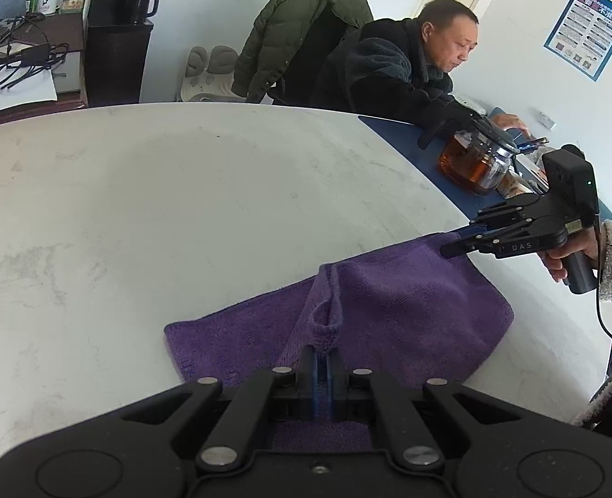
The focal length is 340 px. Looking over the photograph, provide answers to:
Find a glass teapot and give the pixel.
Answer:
[478, 165]

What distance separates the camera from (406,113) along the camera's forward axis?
763mm

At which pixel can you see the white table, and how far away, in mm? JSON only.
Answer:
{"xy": [152, 216], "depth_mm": 272}

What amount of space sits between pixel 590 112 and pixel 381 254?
2.773 m

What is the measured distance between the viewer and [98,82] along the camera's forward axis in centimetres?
114.9

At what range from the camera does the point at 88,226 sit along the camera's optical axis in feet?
0.786

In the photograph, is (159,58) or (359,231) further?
(159,58)

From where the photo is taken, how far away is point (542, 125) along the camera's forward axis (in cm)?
215.5

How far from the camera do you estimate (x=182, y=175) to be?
0.325 metres

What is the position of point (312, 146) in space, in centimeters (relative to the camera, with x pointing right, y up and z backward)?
(0.8, 14.4, -46.7)

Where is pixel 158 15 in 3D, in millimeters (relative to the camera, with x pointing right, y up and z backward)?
(-748, 1183, -1308)

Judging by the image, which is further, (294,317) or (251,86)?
(251,86)

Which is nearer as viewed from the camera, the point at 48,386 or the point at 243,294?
the point at 48,386

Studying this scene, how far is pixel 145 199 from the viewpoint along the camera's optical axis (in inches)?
11.18

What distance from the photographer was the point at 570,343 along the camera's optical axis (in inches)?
14.40

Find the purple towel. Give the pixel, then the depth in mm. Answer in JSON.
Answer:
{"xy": [395, 308], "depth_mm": 271}

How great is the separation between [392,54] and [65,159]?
85.0 centimetres

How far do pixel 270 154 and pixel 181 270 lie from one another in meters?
0.217

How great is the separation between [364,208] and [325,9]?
116.4 centimetres

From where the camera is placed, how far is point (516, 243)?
0.270 meters

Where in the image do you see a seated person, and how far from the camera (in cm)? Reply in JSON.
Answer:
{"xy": [404, 74], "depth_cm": 80.8}
